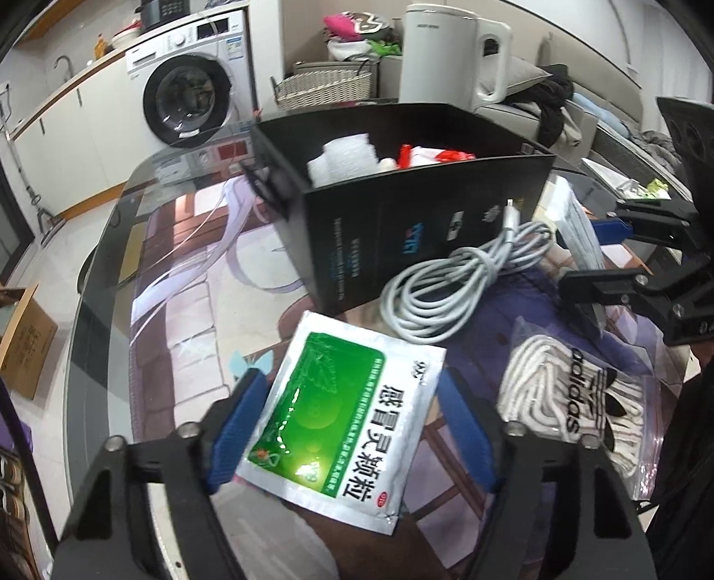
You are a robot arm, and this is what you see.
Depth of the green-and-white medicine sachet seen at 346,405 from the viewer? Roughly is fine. ~11 centimetres.
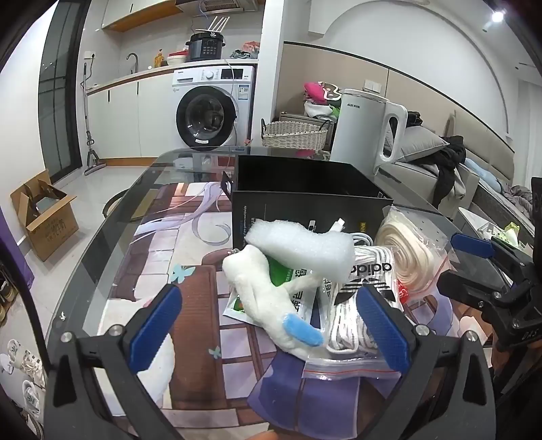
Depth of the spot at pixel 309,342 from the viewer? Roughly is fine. ~12 centimetres.
